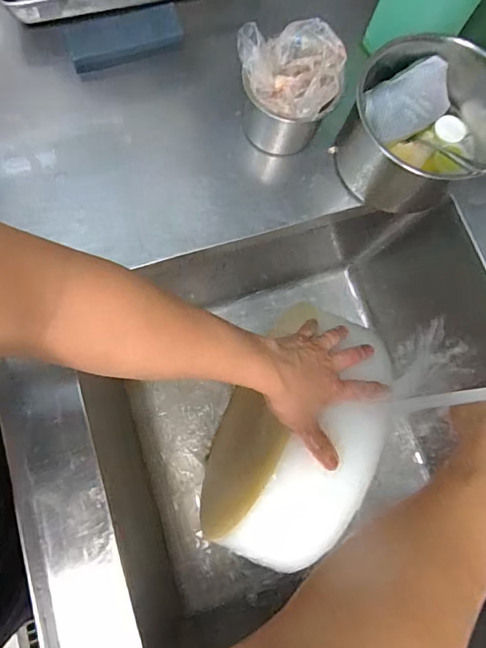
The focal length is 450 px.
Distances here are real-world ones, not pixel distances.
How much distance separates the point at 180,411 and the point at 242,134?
1.649 ft

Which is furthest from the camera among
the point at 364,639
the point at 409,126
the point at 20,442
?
the point at 409,126

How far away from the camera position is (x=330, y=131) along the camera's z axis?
1.915 ft

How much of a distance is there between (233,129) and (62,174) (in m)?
0.23

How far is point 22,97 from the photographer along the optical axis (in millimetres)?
562

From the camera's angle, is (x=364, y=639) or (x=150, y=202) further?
(x=150, y=202)

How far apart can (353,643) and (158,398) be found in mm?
627

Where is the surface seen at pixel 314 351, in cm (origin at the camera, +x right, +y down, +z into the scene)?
(7.6, 2.9, 50.3)

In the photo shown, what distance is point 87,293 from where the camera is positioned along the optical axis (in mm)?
294

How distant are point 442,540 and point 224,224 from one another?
0.39 m

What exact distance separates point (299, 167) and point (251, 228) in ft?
0.35

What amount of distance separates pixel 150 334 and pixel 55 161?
34.8 cm

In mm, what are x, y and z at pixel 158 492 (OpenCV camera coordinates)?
(-155, 302, 818)

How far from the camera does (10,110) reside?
54.9cm

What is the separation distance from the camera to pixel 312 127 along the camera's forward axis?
577 mm

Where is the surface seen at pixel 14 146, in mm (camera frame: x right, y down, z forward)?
(-294, -228, 537)

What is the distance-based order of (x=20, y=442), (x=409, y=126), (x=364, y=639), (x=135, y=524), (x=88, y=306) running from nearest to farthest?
(x=364, y=639) < (x=88, y=306) < (x=20, y=442) < (x=409, y=126) < (x=135, y=524)

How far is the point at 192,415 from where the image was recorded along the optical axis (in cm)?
84.1

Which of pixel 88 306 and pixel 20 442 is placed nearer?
pixel 88 306

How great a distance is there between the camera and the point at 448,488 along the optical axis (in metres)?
0.35

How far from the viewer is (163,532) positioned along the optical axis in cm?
80.0

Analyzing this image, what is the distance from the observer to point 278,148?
572 mm

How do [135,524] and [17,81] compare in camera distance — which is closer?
[17,81]
